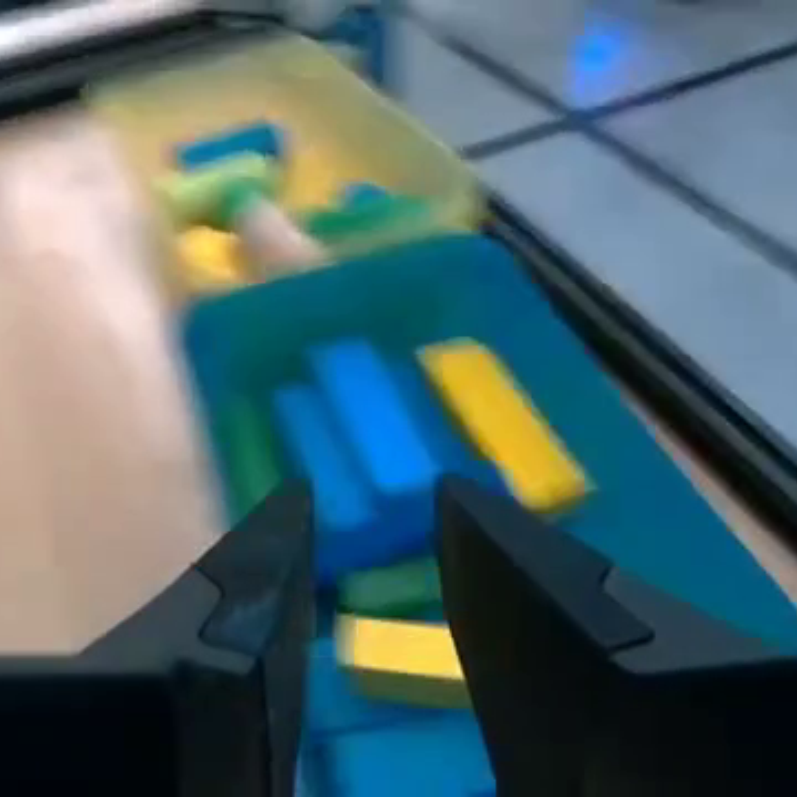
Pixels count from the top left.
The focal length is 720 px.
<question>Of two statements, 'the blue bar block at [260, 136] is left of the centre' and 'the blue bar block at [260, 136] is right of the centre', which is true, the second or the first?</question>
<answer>The first</answer>
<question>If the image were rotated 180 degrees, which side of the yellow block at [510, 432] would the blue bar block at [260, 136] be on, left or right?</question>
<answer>Right</answer>
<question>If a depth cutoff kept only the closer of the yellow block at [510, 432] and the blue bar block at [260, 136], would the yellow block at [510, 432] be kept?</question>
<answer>Yes</answer>
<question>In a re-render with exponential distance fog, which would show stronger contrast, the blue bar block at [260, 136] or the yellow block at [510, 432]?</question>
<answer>The yellow block</answer>
